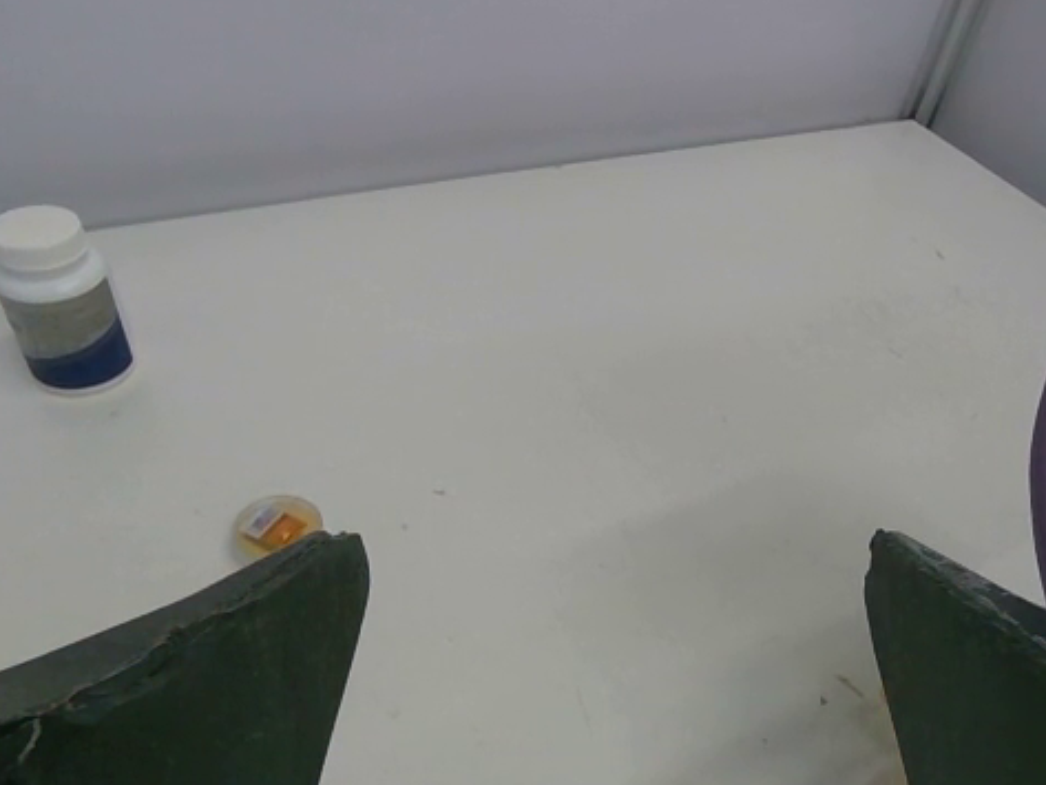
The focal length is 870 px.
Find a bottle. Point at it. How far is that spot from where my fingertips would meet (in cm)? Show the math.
Where the fingertips would meet: pixel (609, 551), depth ~ 14.9 cm
Bottle: pixel (49, 277), depth ~ 40.6 cm
Ahead = object depth - fingertip depth = 40.6 - 14.9 = 25.7 cm
Right of the fingertips ~ -26.4 cm
Down from the fingertips ~ -9.8 cm
Straight-line distance = sqrt(ahead**2 + right**2 + down**2) = sqrt(25.7**2 + (-26.4)**2 + (-9.8)**2) = 38.1 cm
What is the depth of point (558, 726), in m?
0.358
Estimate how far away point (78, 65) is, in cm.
51.0
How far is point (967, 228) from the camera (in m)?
0.710
